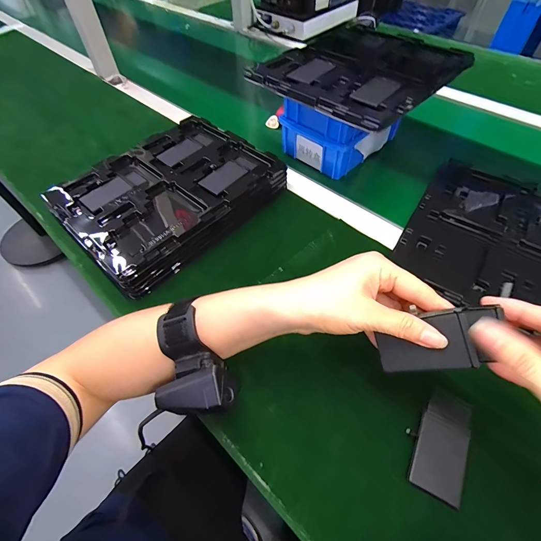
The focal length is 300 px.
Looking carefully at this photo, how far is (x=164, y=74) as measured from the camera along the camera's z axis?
2.711 feet

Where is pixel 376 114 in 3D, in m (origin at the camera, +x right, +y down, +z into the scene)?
(0.121, -0.178, 0.336)

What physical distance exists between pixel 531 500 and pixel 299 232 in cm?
33.2

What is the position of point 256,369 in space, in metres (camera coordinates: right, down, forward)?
(-0.014, 0.101, 0.301)

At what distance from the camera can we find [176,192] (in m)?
0.417

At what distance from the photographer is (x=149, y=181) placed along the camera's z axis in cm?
41.0

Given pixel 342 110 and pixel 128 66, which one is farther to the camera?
pixel 128 66

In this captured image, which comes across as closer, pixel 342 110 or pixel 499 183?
pixel 342 110

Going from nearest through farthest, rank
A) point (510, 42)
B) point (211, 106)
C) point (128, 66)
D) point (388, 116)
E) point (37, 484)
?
point (37, 484)
point (388, 116)
point (128, 66)
point (211, 106)
point (510, 42)

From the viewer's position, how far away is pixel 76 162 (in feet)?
1.991

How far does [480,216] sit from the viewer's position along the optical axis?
1.344ft

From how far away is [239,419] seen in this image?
0.277 metres

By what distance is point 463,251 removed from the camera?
0.371 m

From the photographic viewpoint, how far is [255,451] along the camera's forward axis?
26.2cm

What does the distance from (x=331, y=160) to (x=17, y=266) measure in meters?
1.458

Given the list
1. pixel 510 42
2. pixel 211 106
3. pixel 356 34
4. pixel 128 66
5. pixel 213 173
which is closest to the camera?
pixel 213 173

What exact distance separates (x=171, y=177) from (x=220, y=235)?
0.114 meters

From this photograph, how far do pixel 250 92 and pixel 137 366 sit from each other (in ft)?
3.243

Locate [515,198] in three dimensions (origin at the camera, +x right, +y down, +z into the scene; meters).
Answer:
(0.359, -0.106, 0.434)

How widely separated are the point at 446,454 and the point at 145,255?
0.347 m

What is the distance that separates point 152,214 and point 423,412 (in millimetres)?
372

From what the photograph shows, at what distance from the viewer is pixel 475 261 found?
0.359 meters
